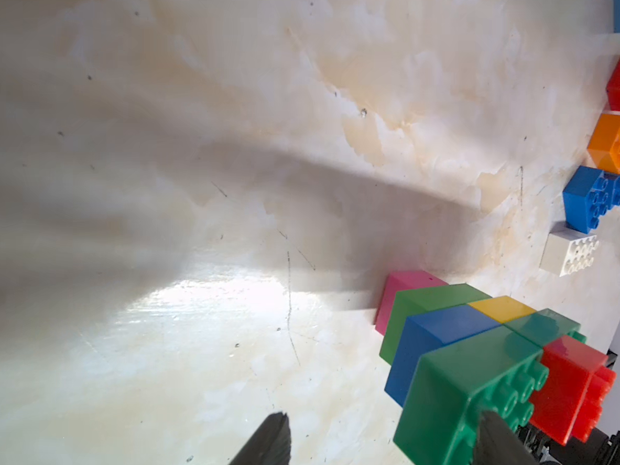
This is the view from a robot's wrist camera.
Q: How far is it from the spot at pixel column 406, row 338 over to the spot at pixel column 360, row 10 (m)? Return JSON.
A: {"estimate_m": 0.118}
Q: Could you estimate how far the spot at pixel column 585, row 26 is from the camera (m)? Return JSON.
A: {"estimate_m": 0.213}
Q: Distance to the spot at pixel column 310, row 358 exceeds distance to the spot at pixel column 36, row 241 by how much (m)? Return JSON.
A: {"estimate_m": 0.063}
Q: Which is the closer of the two, the spot at pixel column 184, row 39 or the spot at pixel column 406, row 338? Return JSON.
A: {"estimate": "spot at pixel column 184, row 39"}
Q: From where this photo was taken, how far away is the spot at pixel column 360, row 10 (m)? Return JSON.
A: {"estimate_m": 0.131}
Q: What's the depth to the spot at pixel column 237, row 202 (m)? Return JSON.
A: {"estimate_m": 0.131}
Q: distance the spot at pixel column 237, row 202 and the spot at pixel column 585, row 26
Answer in m. Return JSON.
A: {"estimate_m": 0.261}
